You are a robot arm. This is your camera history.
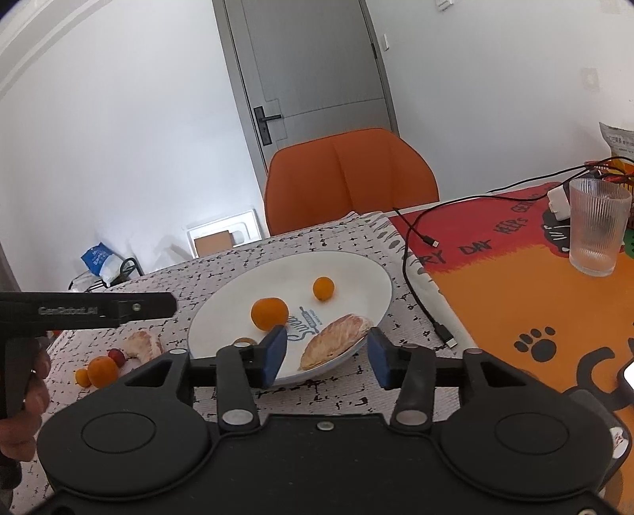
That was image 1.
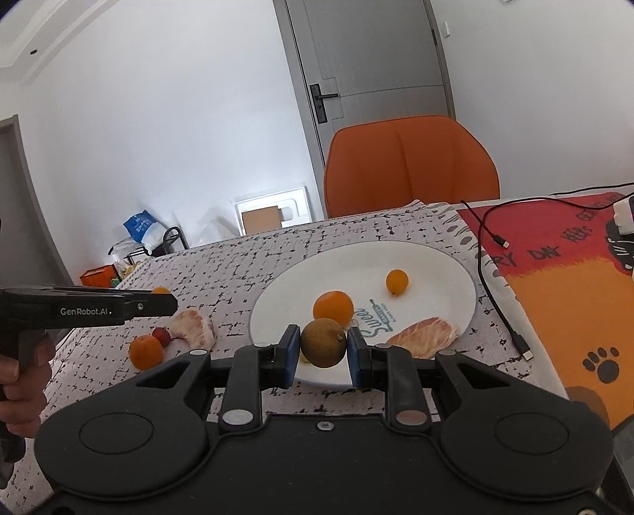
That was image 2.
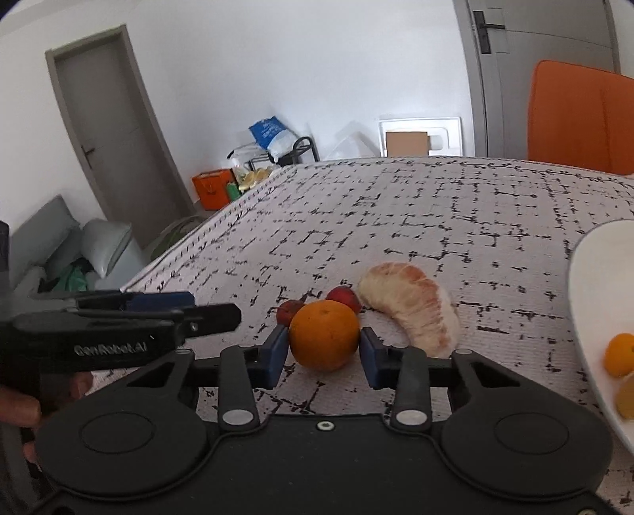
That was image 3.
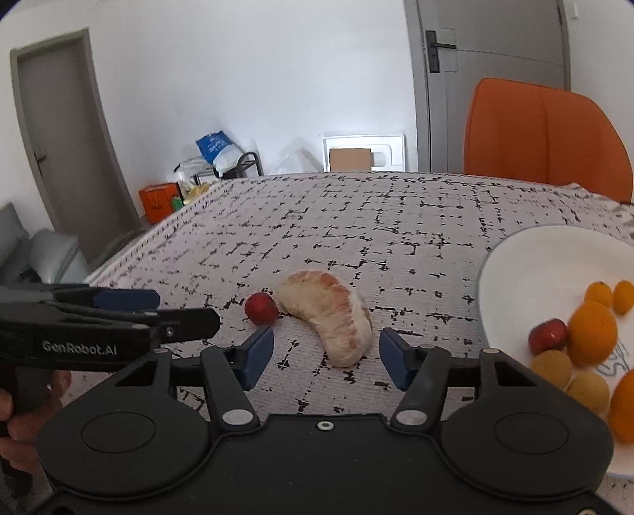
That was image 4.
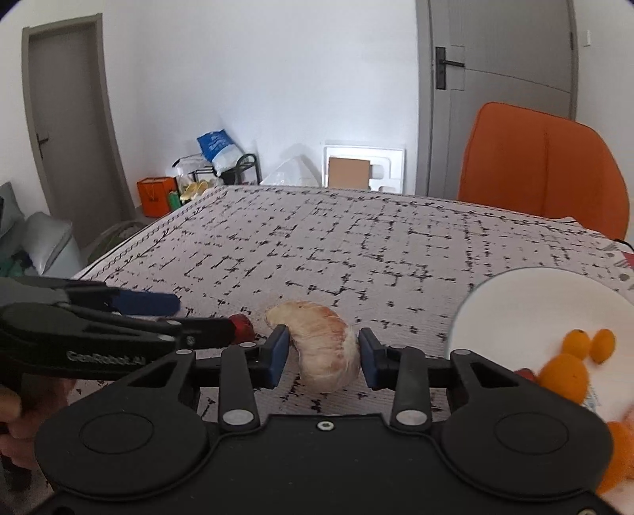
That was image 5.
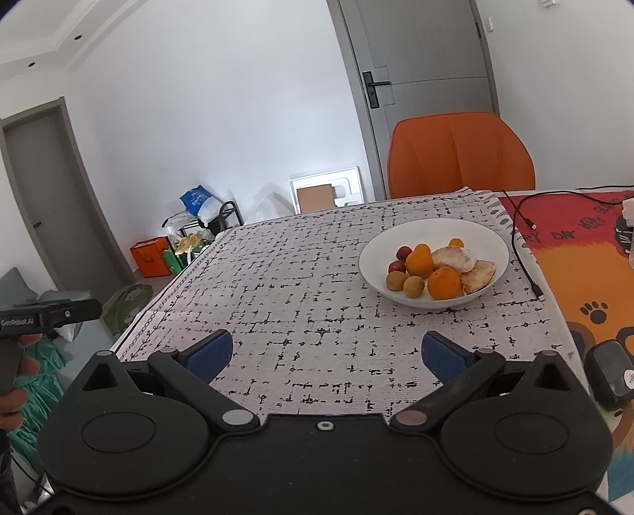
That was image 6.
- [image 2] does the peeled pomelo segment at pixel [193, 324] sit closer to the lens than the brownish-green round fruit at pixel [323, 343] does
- no
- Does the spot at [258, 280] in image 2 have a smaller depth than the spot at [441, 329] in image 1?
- no
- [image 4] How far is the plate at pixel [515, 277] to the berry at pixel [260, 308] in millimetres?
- 176 mm
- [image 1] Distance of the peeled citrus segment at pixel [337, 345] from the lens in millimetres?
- 211 mm
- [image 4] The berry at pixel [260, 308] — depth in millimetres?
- 196 mm
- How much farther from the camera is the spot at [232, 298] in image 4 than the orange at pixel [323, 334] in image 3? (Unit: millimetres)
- 105 mm
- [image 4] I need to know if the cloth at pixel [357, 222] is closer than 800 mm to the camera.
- yes
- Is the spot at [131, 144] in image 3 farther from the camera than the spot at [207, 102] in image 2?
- yes
